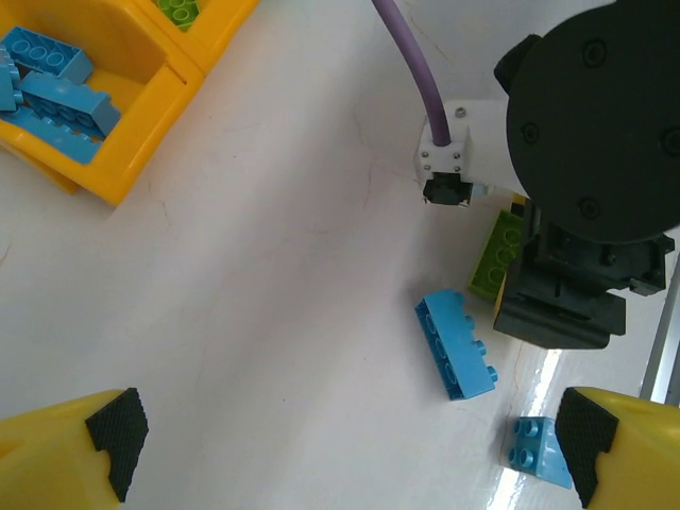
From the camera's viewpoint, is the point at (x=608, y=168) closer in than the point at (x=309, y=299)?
yes

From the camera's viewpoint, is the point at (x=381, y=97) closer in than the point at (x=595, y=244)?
no

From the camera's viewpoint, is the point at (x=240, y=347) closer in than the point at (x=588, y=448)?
no

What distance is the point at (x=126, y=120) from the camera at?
27.9 centimetres

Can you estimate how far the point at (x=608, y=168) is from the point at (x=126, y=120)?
28.3 centimetres

